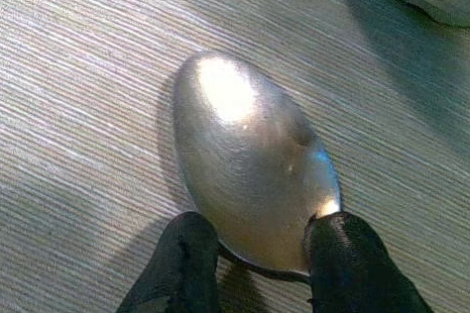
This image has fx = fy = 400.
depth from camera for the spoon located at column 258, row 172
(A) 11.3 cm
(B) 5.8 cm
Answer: A
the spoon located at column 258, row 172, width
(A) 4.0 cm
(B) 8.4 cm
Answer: A
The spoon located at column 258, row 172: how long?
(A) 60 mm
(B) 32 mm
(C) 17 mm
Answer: A
